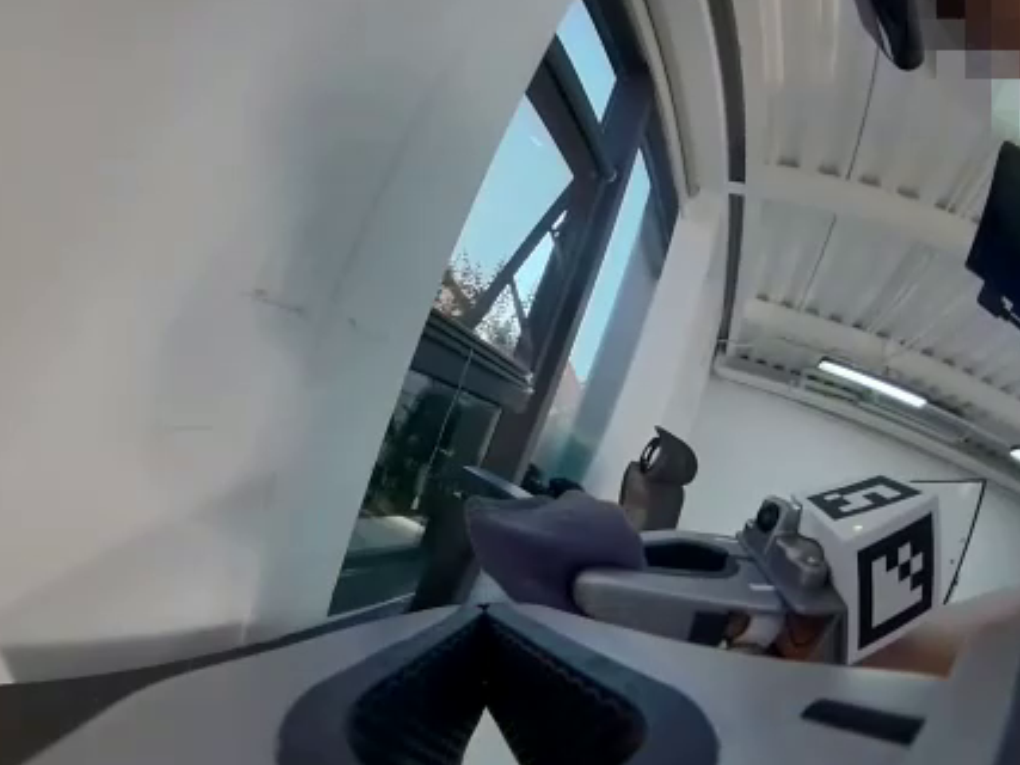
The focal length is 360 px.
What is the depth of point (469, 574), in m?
0.35
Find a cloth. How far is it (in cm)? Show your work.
Location: (550, 539)
Edge pixels: (477, 561), (644, 545)
Apparent size = √((644 − 477)² + (561 − 545)²) = 168 px
Actual size ≈ 8.9 cm
Distance = focal length × actual size / apparent size = 360 × 8.9 / 168 = 19.1 cm
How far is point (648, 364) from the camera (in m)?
1.81
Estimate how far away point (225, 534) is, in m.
0.24
